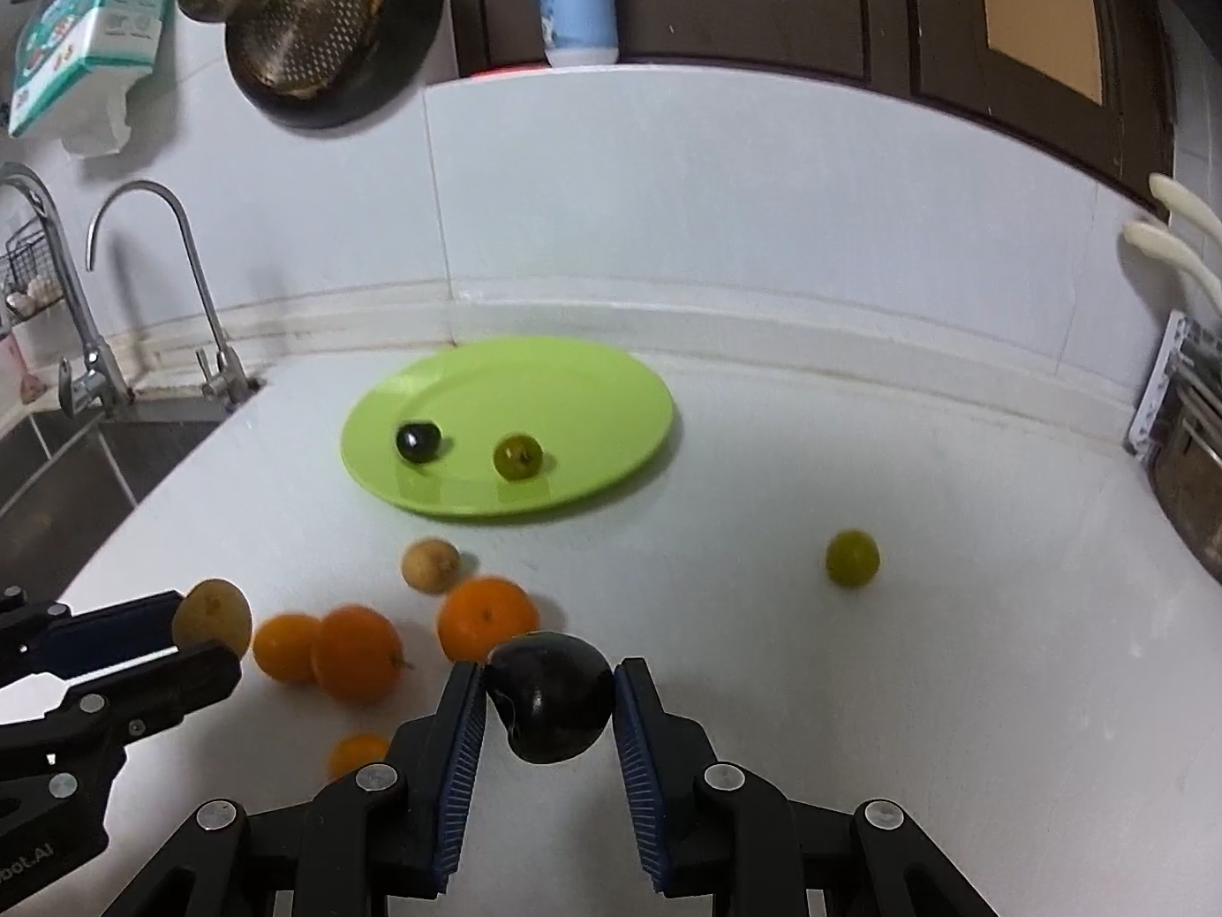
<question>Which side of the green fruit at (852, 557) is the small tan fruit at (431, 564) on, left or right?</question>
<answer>left</answer>
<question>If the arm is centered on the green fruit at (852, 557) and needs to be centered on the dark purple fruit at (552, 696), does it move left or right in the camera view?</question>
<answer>left</answer>
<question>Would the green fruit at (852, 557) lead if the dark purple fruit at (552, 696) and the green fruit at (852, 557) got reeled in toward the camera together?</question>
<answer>no</answer>
